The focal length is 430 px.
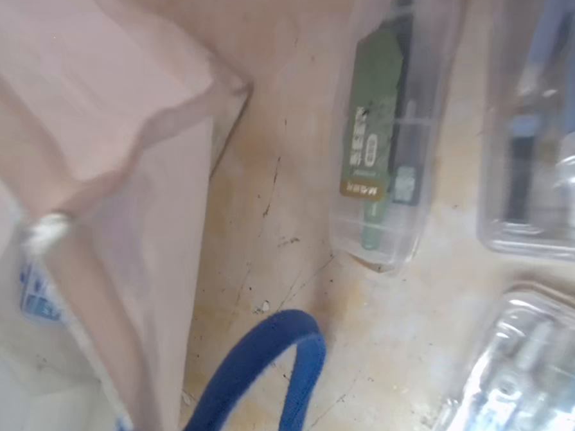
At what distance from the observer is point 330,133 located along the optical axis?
0.255 m

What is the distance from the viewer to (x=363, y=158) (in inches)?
9.71

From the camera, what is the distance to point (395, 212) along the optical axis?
24.0 centimetres

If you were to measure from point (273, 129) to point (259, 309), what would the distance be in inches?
4.24

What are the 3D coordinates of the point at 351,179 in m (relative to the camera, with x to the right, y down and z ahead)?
(0.030, -0.018, 0.250)

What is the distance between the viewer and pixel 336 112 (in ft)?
0.828

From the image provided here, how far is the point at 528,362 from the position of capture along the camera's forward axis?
0.214m

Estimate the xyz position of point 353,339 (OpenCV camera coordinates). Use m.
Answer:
(0.032, 0.064, 0.255)

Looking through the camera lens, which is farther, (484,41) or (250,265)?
(250,265)

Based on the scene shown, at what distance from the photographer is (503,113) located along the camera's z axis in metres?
0.215

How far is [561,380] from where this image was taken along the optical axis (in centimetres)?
20.9

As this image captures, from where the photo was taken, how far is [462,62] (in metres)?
0.222

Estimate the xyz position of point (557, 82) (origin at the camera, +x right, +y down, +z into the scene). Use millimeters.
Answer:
(99, -48, 206)

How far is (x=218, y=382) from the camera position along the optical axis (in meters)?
0.120

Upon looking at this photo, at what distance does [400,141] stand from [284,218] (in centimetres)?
7.5

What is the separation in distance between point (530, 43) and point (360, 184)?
0.276 ft

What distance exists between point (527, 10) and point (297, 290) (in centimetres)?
15.9

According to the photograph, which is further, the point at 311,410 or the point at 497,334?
the point at 311,410

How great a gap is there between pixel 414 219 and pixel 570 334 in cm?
7.0
